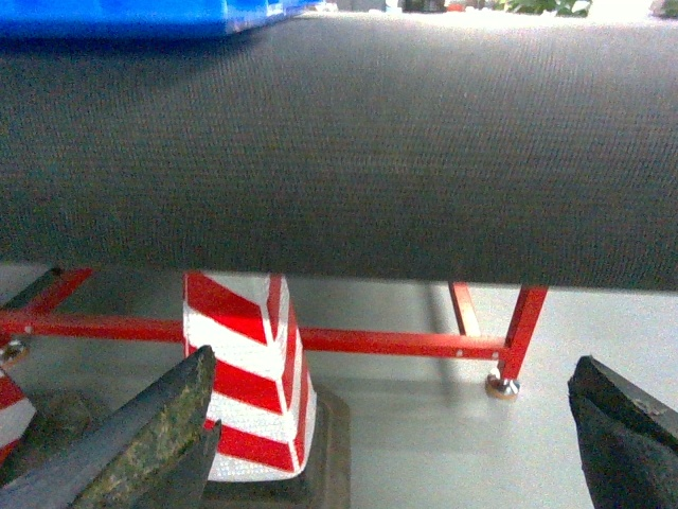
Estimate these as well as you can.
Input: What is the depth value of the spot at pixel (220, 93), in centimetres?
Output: about 12.8 cm
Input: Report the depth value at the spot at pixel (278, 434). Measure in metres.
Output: about 0.673 m
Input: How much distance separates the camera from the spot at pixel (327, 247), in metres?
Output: about 0.136 m
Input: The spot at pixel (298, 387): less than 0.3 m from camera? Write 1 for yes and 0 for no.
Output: 0
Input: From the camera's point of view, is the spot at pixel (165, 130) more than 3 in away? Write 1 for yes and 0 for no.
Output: 1
